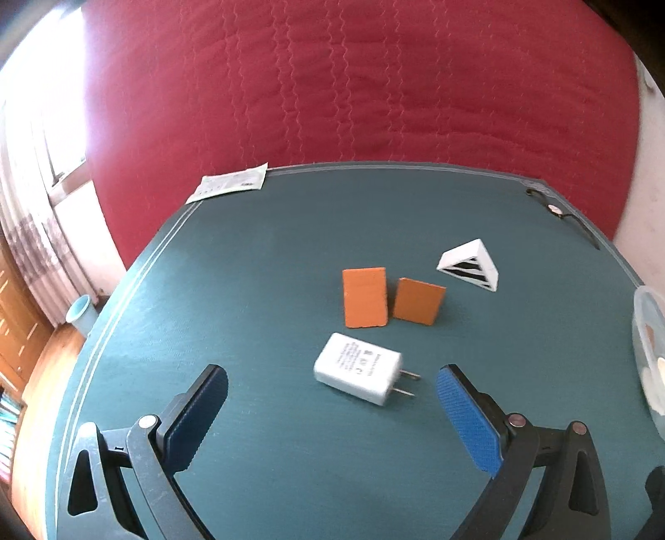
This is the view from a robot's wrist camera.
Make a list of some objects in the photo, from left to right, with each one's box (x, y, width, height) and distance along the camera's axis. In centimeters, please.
white power adapter: [314, 333, 106, 72], 13.1 cm
orange block: [342, 268, 46, 60], 17.5 cm
orange block: [393, 277, 53, 48], 16.3 cm
white triangular block: [437, 239, 61, 52], 18.8 cm

